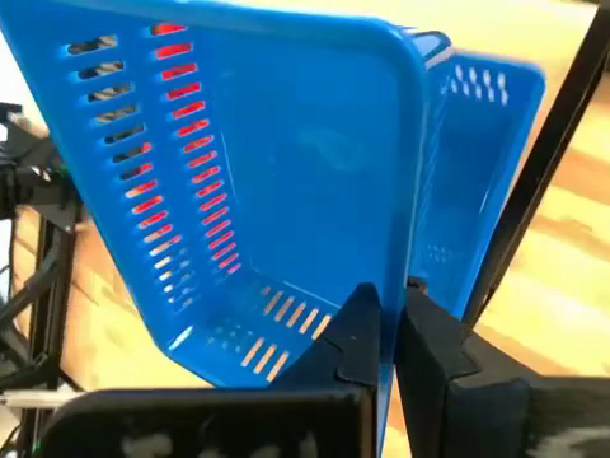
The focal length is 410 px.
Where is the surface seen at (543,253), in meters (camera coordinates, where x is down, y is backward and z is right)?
(0.023, -0.360, 0.220)

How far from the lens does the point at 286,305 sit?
0.679 feet

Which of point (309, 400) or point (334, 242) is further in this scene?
point (334, 242)

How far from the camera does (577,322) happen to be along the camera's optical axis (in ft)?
1.158

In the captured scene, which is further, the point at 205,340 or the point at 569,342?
the point at 569,342

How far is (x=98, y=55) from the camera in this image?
0.140 meters

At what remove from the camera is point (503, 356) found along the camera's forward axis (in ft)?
0.211

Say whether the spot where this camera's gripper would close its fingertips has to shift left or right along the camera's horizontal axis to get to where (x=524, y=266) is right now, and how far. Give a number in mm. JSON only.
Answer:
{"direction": "right", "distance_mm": 186}

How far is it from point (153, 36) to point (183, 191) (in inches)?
2.38

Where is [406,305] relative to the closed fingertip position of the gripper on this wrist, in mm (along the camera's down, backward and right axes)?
(-2, 20, 1)

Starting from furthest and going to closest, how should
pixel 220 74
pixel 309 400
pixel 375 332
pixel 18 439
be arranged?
pixel 18 439, pixel 220 74, pixel 375 332, pixel 309 400

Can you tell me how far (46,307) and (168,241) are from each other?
2.451ft

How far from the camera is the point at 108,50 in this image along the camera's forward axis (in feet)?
0.464

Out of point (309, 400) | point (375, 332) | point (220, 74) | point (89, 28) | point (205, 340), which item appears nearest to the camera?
point (309, 400)

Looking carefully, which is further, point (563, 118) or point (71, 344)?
point (71, 344)

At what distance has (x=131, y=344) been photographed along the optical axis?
69.5cm

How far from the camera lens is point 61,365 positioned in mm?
817

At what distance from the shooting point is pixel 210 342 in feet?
0.644

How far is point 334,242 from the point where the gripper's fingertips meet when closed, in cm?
7.9

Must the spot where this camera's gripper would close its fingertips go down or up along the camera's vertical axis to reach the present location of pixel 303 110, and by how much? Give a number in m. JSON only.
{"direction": "up", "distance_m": 0.065}

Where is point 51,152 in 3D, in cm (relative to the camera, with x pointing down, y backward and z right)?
(-11.9, -67.4, -39.2)

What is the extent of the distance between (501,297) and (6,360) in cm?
80.8

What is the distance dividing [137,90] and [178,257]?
0.236 ft

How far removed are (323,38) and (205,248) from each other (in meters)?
0.145

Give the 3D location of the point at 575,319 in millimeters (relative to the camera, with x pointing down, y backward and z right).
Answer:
(83, -354, 248)

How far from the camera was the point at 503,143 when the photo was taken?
19.5cm

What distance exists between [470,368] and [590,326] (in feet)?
1.232
